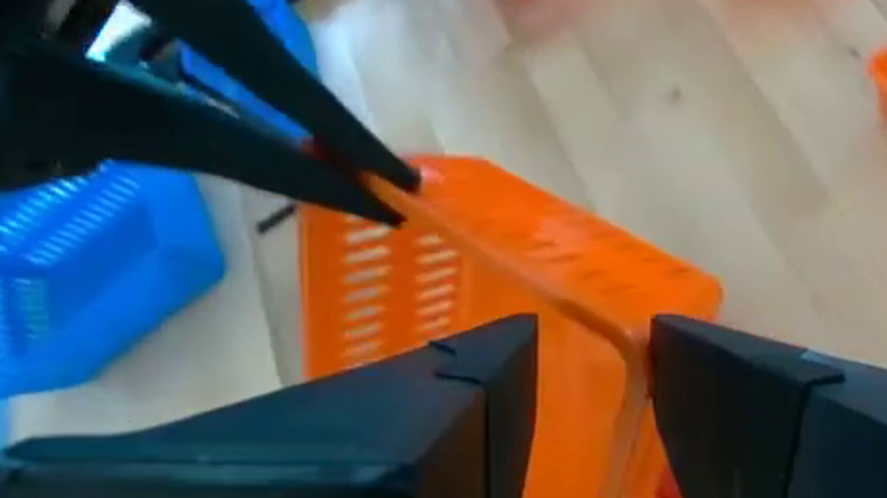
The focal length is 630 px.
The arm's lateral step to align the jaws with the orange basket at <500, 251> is 18 millimeters left.
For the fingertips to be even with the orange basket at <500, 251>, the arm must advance 26 millimeters.
